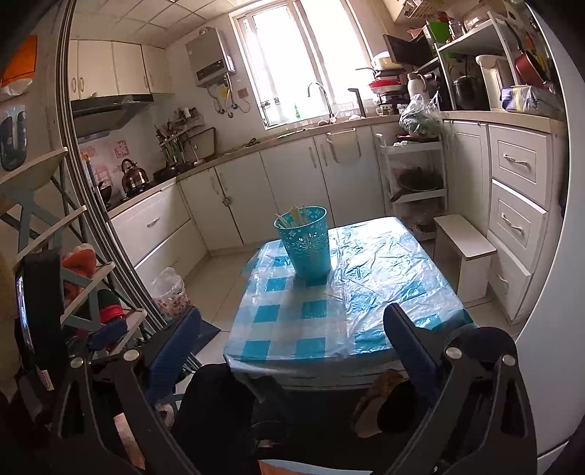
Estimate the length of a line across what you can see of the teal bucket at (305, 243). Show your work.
Real size ≈ 11.1 cm
Edge pixels: (287, 253), (328, 236)
Size in the image = √((328 − 287)² + (253 − 236)²) = 44 px
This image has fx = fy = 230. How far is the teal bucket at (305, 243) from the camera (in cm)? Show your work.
Distance from the camera = focal length × real size ÷ size in the image = 230 × 11.1 ÷ 44 = 58.0 cm
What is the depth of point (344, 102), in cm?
165.7
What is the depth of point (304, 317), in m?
0.476
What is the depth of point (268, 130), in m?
1.854
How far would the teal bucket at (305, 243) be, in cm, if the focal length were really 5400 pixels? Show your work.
Distance from the camera = focal length × real size ÷ size in the image = 5400 × 11.1 ÷ 44 = 1362.3 cm
